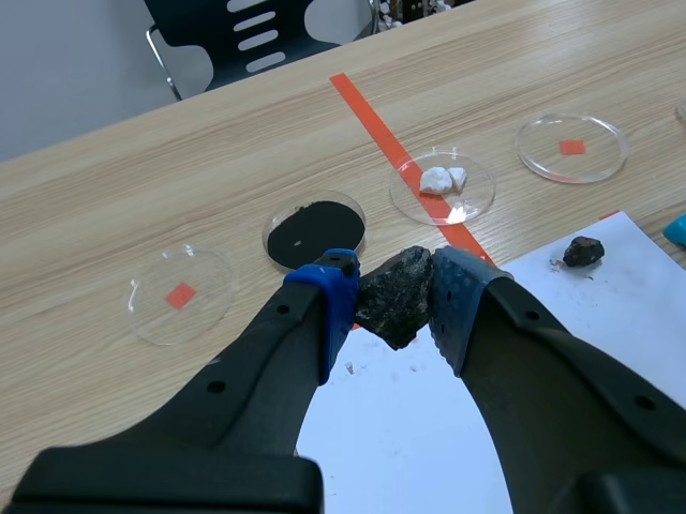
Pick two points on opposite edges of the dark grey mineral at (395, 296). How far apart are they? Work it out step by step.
True size ≈ 2.1 cm
Edge pixels: (359, 295), (428, 298)
Apparent size = sqrt((428 - 359)^2 + (298 - 295)^2) = 69 px
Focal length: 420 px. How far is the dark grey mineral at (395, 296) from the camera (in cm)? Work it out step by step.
Depth = focal length * true size / apparent size = 420 * 2.1 / 69 = 12.8 cm
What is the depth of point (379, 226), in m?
0.353
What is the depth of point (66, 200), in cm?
42.4
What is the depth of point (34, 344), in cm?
32.7
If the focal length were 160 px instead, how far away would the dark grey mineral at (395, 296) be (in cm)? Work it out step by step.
Depth = focal length * true size / apparent size = 160 * 2.1 / 69 = 4.9 cm
